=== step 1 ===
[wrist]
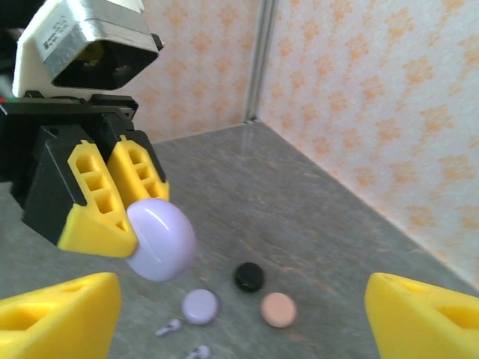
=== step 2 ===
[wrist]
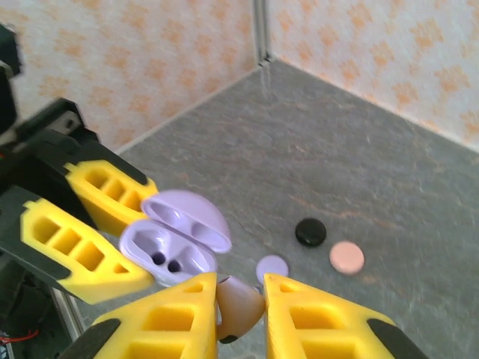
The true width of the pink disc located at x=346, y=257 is 4.9 centimetres.
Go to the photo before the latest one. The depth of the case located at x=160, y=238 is 15.5 centimetres.
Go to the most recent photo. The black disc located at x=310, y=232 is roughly 4.9 centimetres across.
